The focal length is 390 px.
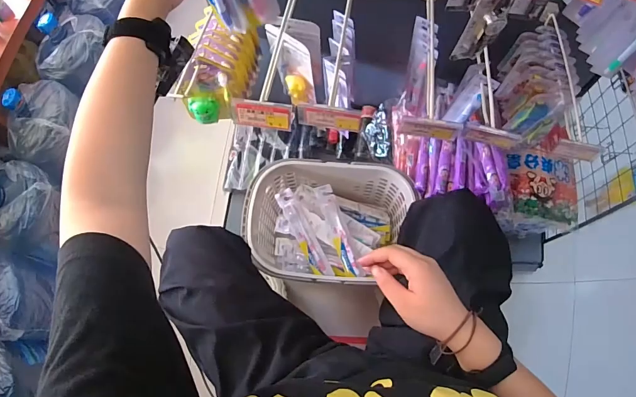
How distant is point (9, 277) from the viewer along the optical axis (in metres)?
0.74

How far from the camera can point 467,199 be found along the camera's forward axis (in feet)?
1.96

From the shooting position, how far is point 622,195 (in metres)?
0.65

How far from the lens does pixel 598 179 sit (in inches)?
29.56

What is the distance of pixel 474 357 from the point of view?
1.164 ft

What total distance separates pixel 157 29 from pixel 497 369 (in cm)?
48.2

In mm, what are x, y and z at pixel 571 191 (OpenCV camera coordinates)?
(606, -1, 783)

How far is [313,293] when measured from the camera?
1.07 meters

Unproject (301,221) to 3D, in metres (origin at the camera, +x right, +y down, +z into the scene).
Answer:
(-0.039, 0.054, 0.904)

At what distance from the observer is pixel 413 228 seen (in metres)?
0.66

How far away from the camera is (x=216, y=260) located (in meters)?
0.58

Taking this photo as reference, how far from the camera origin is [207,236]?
0.61 metres

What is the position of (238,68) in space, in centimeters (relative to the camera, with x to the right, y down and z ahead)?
(-13.1, -21.0, 59.7)
